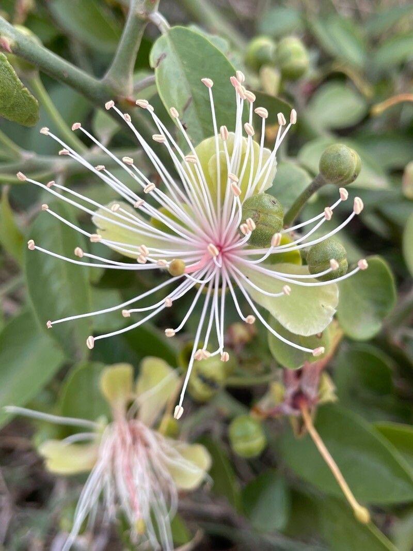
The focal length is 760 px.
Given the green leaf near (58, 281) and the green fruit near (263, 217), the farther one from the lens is the green leaf.
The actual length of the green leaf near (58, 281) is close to 0.029 m.
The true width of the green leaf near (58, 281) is 0.012 m.
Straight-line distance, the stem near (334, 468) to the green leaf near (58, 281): 0.064 m.
